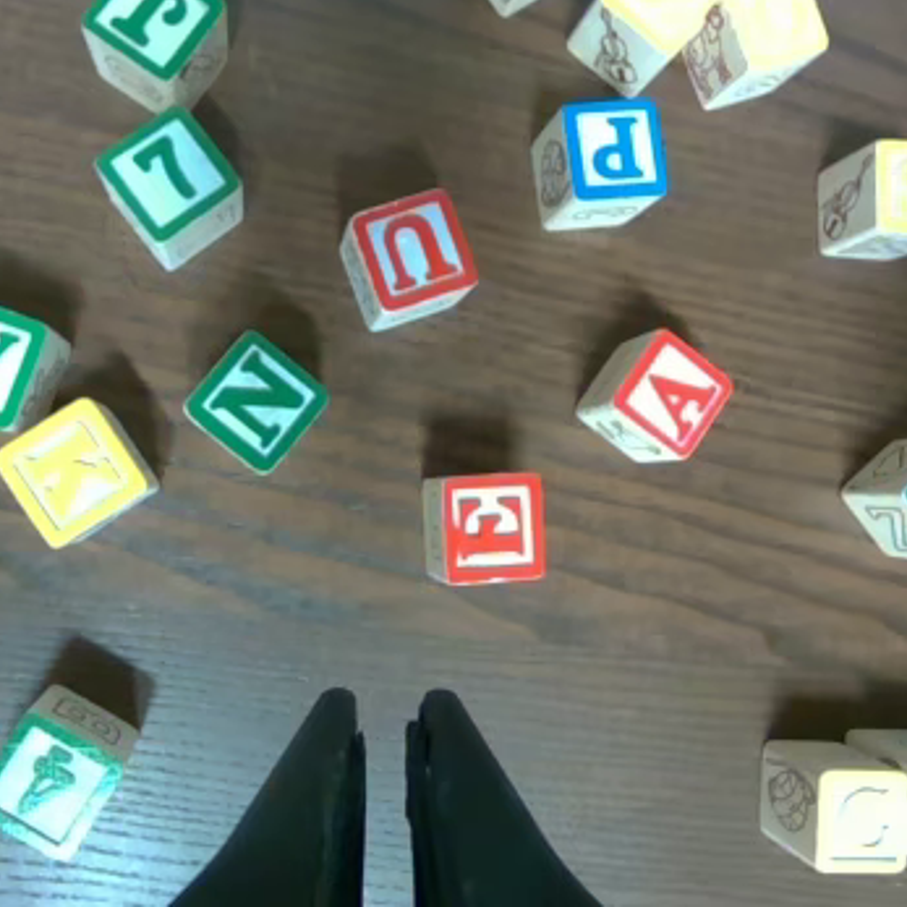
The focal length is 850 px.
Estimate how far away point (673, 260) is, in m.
0.28
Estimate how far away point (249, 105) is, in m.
0.27
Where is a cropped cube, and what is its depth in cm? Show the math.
Location: (50, 785)
Endpoints: (9, 744), (105, 801)
Apparent span = sqrt((105 - 9)^2 + (801 - 744)^2) = 112 px
Physical span ≈ 2.9 cm
Distance from the camera = focal length * physical span / apparent span = 850 * 2.9 / 112 = 22.0 cm
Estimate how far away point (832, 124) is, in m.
0.30
